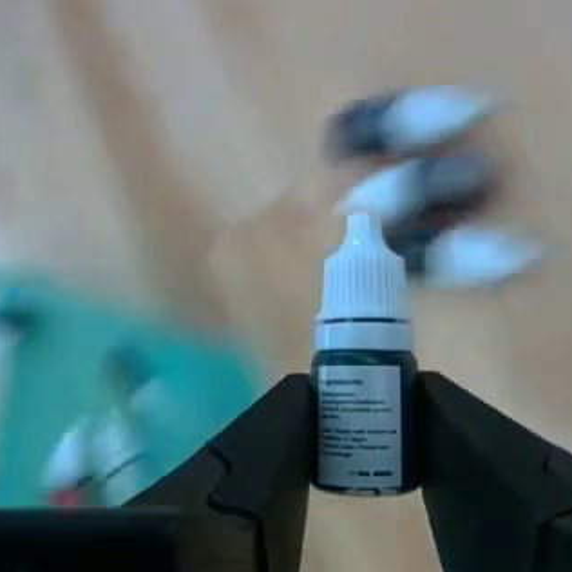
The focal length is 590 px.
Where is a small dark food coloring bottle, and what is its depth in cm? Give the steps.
Pixel: (364, 375)
Opposite edges: (361, 214), (365, 494)
Apparent span = sqrt((365 - 361)^2 + (494 - 214)^2) = 280 px
Actual span: about 4.9 cm
Distance = focal length * actual span / apparent span = 590 * 4.9 / 280 = 10.3 cm
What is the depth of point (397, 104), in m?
0.188
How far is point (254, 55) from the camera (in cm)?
23.9
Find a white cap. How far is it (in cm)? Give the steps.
Pixel: (364, 315)
Opposite edges: (323, 281), (406, 281)
Apparent span = 406 - 323 = 83 px
Actual span: about 1.4 cm
Distance = focal length * actual span / apparent span = 590 * 1.4 / 83 = 10.0 cm
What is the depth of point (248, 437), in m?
0.078
